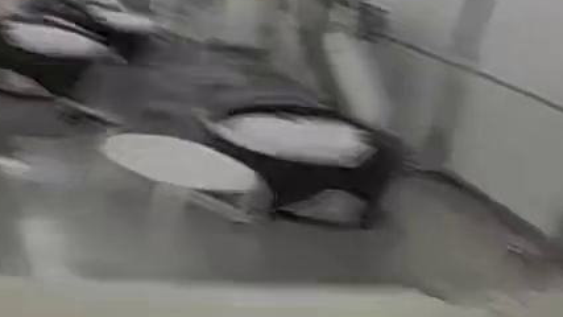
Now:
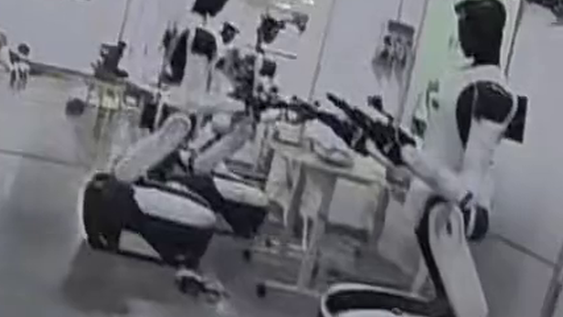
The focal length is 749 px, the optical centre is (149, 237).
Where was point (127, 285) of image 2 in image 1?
[11, 125]
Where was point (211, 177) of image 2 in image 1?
[90, 7]
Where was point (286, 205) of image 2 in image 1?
[172, 29]
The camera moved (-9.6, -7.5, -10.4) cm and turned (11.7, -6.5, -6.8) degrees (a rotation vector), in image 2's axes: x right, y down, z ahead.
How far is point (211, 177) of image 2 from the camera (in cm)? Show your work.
Same point in image 1: (90, 7)
Lens distortion: too large to triangulate
Depth ≈ 516.6 cm
